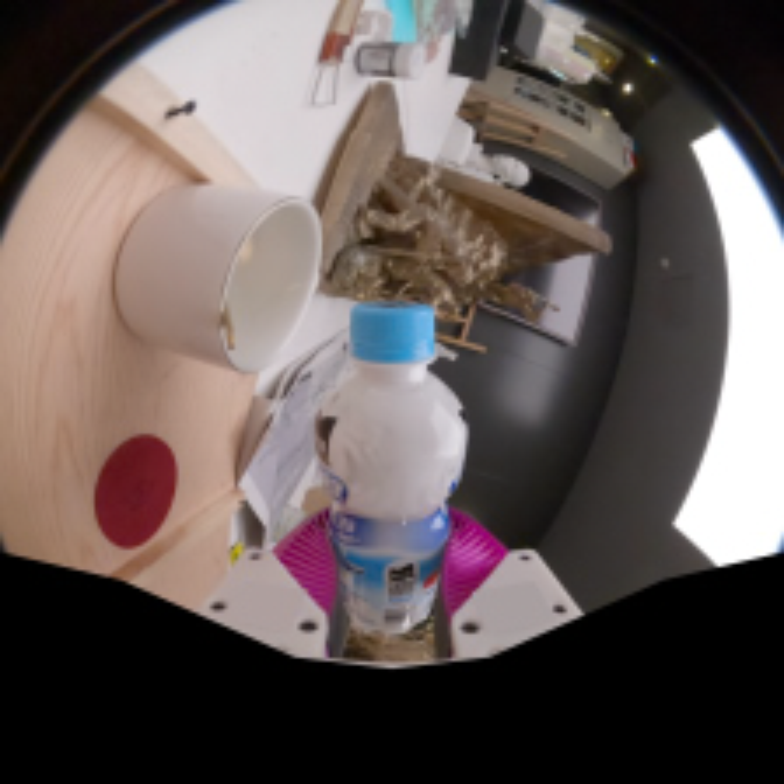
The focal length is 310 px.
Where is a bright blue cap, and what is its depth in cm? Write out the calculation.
Pixel: (386, 334)
Opposite edges: (392, 302), (392, 362)
Apparent size = 362 - 302 = 60 px
Physical size ≈ 1.8 cm
Distance = focal length * physical size / apparent size = 310 * 1.8 / 60 = 9.3 cm
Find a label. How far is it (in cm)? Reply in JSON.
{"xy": [411, 554], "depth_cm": 10.1}
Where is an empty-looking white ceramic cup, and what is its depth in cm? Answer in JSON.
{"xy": [222, 274], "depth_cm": 8.4}
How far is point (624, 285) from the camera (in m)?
2.15
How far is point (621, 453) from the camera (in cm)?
199.0
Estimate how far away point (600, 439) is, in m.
2.32
